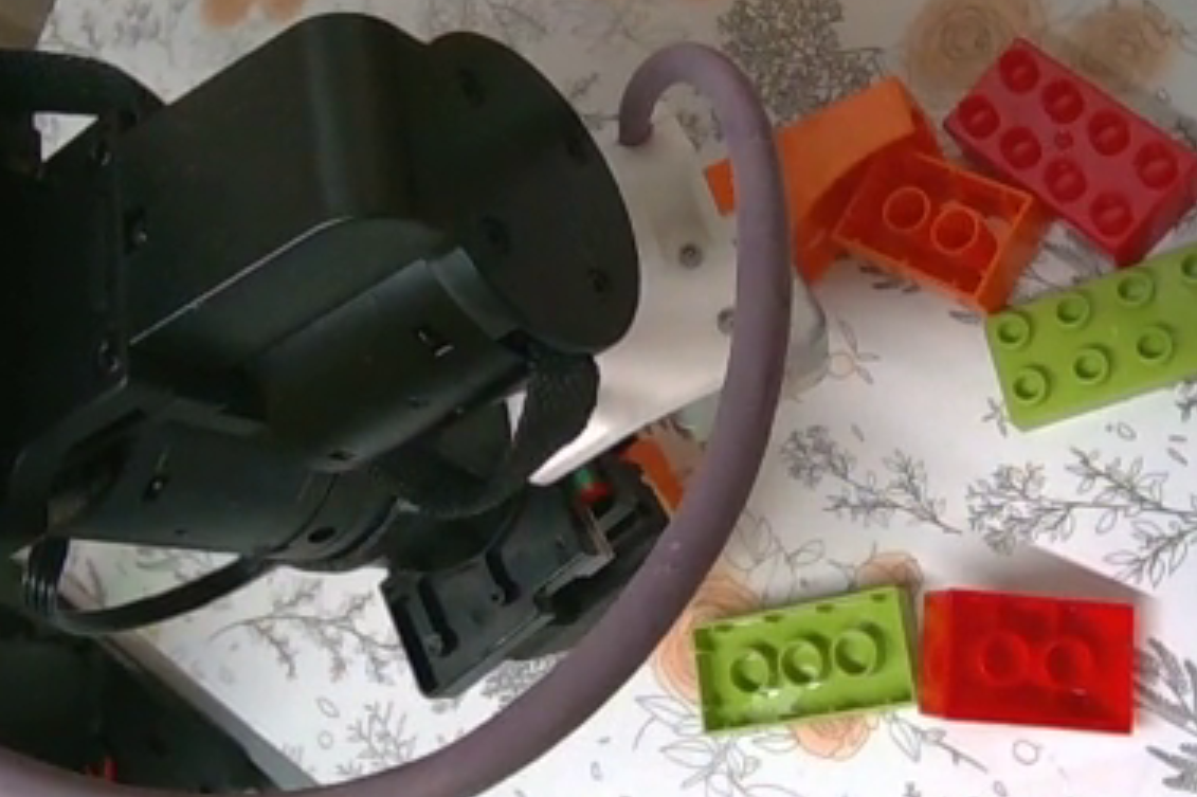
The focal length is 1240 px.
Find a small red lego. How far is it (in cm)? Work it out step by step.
Position in the image: (1046, 662)
Edge pixels: (921, 652), (1130, 668)
Size in the image = √((1130 − 921)² + (668 − 652)²) = 210 px
Physical size ≈ 5.1 cm
Distance from the camera = focal length × physical size / size in the image = 1240 × 5.1 / 210 = 30.1 cm
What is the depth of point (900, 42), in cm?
38.0
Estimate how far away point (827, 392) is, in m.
0.369
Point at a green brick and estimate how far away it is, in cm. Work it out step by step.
Position in the image: (1154, 325)
Edge pixels: (1102, 278), (1140, 392)
Size in the image = √((1140 − 1102)² + (392 − 278)²) = 120 px
Physical size ≈ 3.2 cm
Distance from the camera = focal length × physical size / size in the image = 1240 × 3.2 / 120 = 33.1 cm
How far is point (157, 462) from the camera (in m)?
0.212
